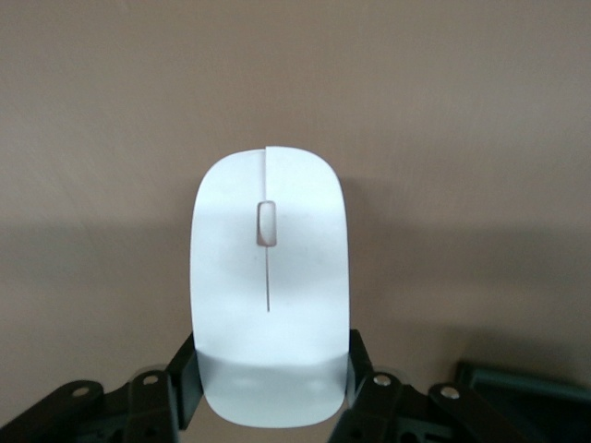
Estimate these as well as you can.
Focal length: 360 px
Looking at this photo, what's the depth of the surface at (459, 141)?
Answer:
about 0.187 meters
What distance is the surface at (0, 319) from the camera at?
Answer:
about 0.184 meters
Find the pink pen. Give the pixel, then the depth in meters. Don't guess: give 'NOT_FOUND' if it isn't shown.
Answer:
NOT_FOUND
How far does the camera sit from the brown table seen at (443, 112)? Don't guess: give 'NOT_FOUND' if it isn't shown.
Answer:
about 0.186 meters
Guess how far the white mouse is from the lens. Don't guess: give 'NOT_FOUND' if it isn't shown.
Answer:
about 0.124 meters
